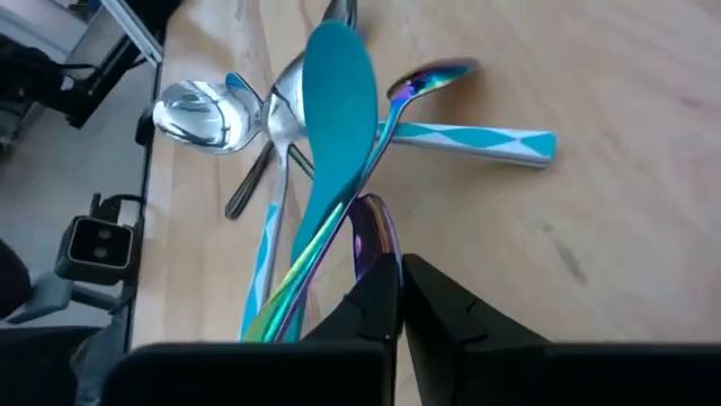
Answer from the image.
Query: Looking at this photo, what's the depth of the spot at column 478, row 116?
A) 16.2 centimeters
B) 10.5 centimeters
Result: A) 16.2 centimeters
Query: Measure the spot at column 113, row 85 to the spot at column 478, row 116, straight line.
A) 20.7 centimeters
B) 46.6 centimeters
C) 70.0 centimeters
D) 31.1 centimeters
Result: C) 70.0 centimeters
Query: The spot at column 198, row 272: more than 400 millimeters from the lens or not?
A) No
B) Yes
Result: A) No
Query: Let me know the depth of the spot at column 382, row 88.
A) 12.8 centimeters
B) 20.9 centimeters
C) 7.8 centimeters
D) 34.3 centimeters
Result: B) 20.9 centimeters
